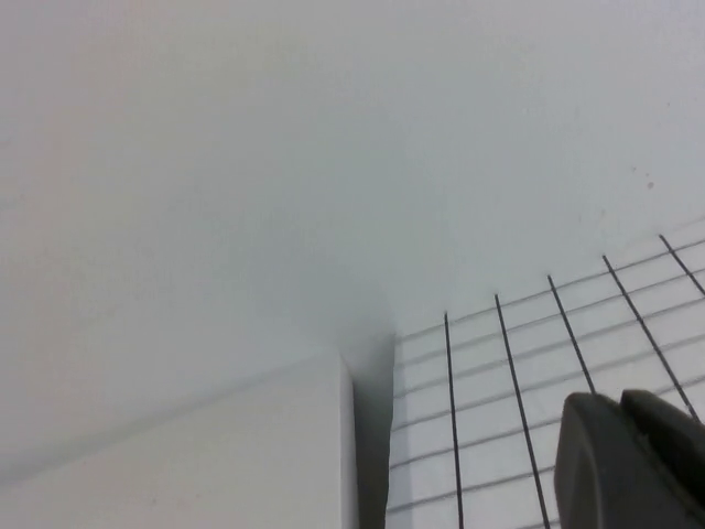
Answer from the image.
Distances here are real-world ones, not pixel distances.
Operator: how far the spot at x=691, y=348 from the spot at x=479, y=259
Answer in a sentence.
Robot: My estimate is 0.207 metres.
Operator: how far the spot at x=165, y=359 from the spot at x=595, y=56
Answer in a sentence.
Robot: My estimate is 0.489 metres.
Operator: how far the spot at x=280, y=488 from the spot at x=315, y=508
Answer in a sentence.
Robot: My estimate is 0.048 metres.
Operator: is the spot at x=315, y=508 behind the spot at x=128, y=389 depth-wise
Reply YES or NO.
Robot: NO
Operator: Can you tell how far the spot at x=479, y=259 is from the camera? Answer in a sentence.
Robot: The spot at x=479, y=259 sits about 0.620 metres away.
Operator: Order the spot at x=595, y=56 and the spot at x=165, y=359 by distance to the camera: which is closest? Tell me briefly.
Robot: Going with the spot at x=595, y=56.
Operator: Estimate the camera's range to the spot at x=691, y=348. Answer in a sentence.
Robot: I'd say 0.457 metres.
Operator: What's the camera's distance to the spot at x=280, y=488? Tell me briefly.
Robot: Somewhere near 0.524 metres.
